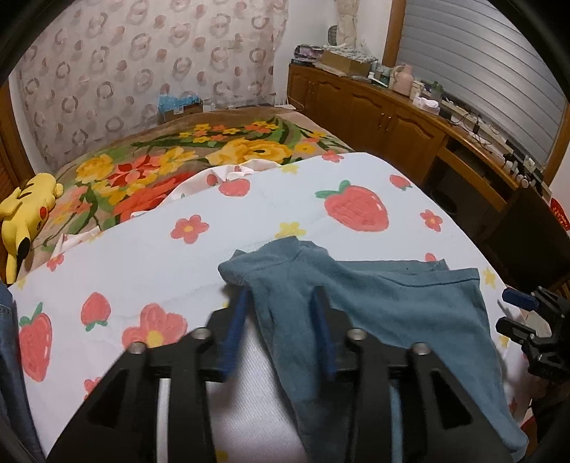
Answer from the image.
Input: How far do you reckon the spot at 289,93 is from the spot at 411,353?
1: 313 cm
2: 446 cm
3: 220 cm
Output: 3
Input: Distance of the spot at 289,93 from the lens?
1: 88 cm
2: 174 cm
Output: 2
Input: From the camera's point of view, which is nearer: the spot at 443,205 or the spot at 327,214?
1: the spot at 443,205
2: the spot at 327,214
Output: 2
